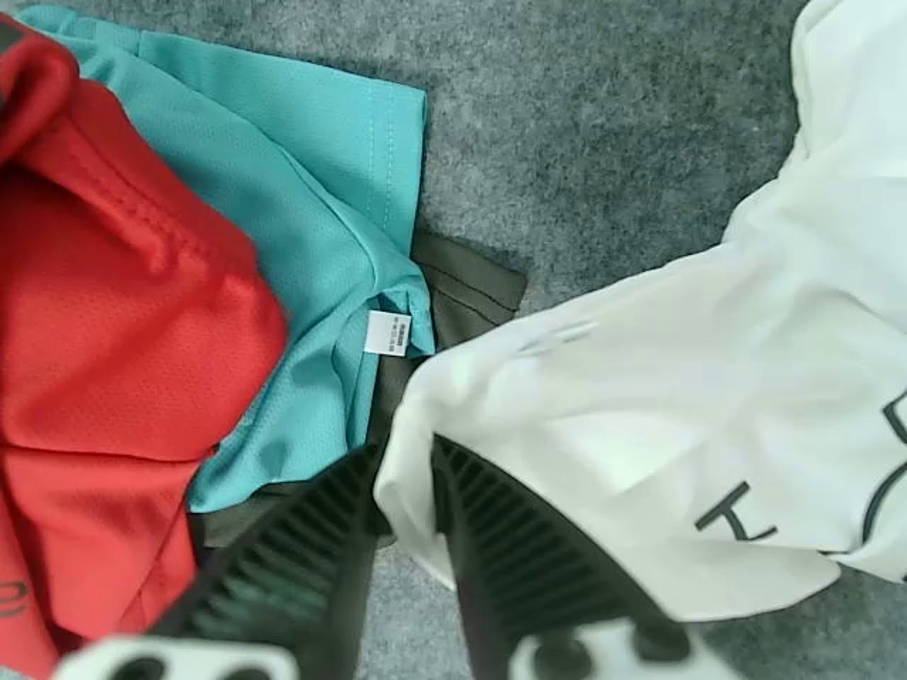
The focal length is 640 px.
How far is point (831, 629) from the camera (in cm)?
23.6
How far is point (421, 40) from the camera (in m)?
0.204
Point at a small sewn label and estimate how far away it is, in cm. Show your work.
Position in the image: (389, 329)
Edge pixels: (385, 355), (390, 314)
Size in pixels = √((390 - 385)² + (355 - 314)²) = 41 px
Real size ≈ 1.3 cm
Distance = focal length × real size / size in pixels = 640 × 1.3 / 41 = 20.3 cm
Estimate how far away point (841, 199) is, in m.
0.175
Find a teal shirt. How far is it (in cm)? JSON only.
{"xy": [303, 152], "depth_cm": 20.6}
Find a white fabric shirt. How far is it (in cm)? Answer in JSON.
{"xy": [770, 322], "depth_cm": 17.8}
